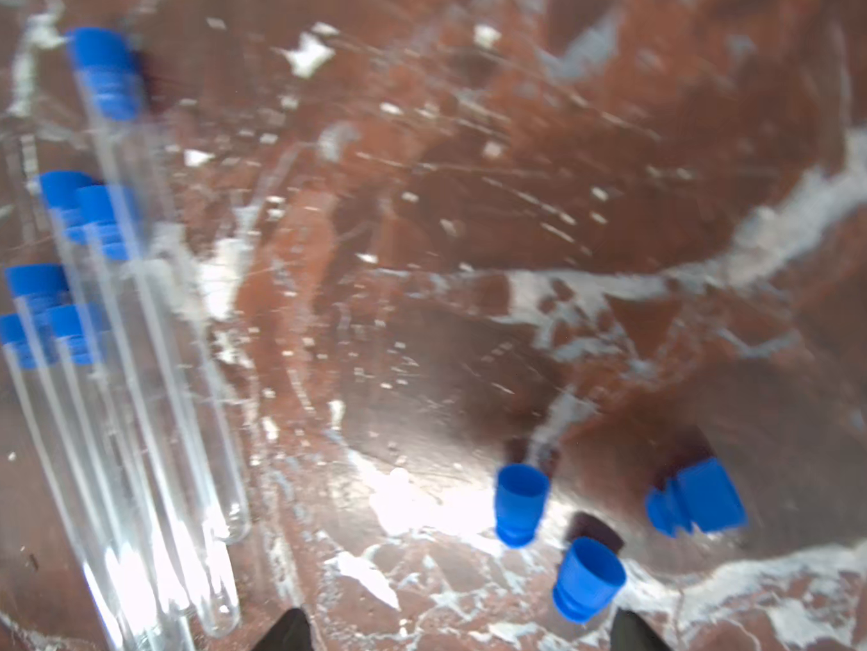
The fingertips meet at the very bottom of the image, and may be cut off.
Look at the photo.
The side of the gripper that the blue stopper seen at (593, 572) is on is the right.
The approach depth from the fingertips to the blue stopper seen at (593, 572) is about 22 millimetres.
